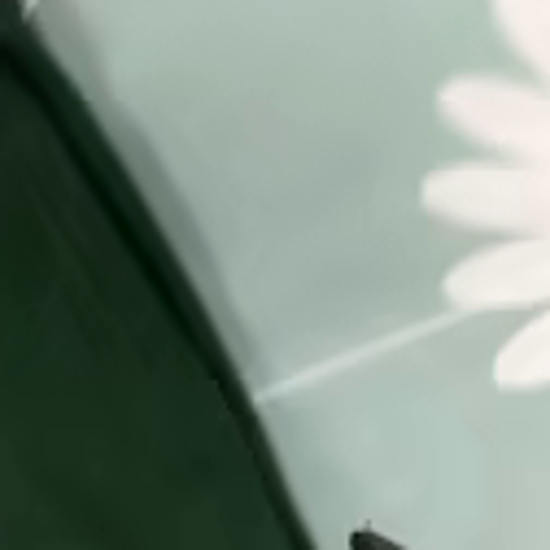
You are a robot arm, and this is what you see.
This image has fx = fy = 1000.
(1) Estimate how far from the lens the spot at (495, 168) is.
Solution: roughly 0.225 m
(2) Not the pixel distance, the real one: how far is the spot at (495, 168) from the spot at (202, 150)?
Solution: roughly 0.069 m
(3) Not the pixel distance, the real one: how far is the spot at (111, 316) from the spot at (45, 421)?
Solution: roughly 0.039 m
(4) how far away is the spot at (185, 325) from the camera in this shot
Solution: roughly 0.258 m
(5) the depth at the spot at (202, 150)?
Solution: roughly 0.248 m
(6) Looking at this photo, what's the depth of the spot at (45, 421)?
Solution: roughly 0.277 m
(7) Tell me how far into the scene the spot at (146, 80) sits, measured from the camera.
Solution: roughly 0.251 m
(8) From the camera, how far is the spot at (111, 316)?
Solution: roughly 0.264 m
